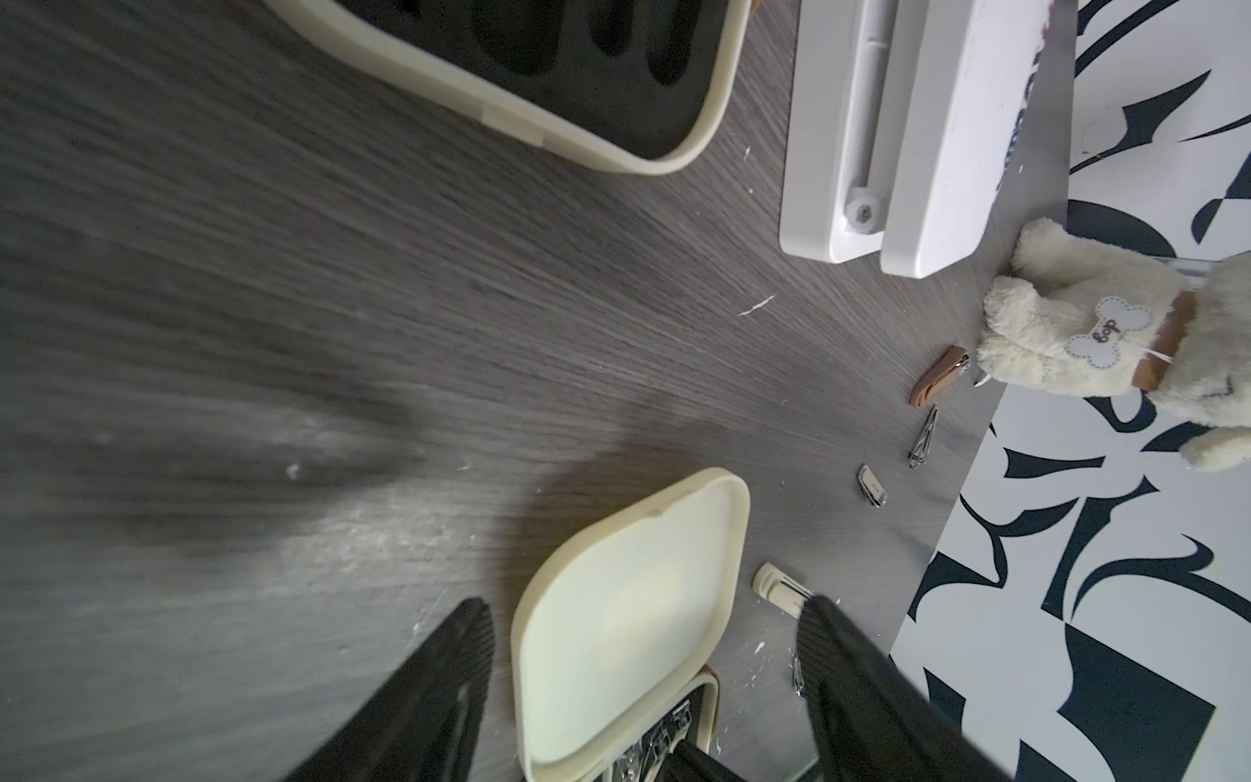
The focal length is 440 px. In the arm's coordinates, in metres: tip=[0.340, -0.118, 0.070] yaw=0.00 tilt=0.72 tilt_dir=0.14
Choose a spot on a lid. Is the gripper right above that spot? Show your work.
Lid: pixel (623, 612)
Where the gripper would land: (519, 503)
Offset right in the picture ≈ 0.028 m
Offset up in the picture ≈ -0.051 m
Picture right, in the arm's axes = (cos(yaw), sin(yaw)) = (cos(0.00), sin(0.00)) = (1.000, 0.000)
Picture up, in the arm's axes = (-sin(yaw), cos(yaw)) = (0.000, 1.000)
Move = offset right * picture right + offset up * picture up = 0.028 * (1.000, 0.000) + (-0.051) * (0.000, 1.000) = (0.028, -0.051) m
Target = tip + move = (0.340, -0.118) + (0.028, -0.051) = (0.368, -0.169) m
Length of the move = sqrt(0.028^2 + (-0.051)^2) = 0.058 m
Lined up (within 0.02 m)? 0.058 >= 0.02, so no
